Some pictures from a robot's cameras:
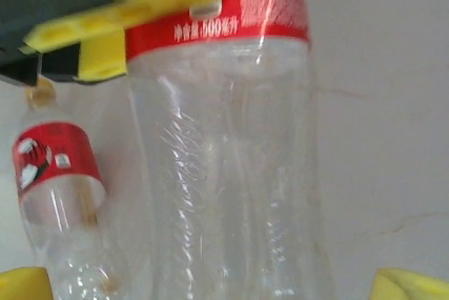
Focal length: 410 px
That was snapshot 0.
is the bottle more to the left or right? Left
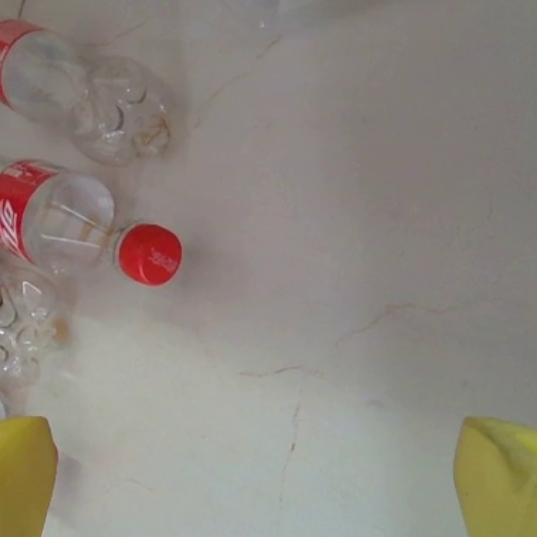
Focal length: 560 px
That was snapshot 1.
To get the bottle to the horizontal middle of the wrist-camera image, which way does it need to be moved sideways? Right
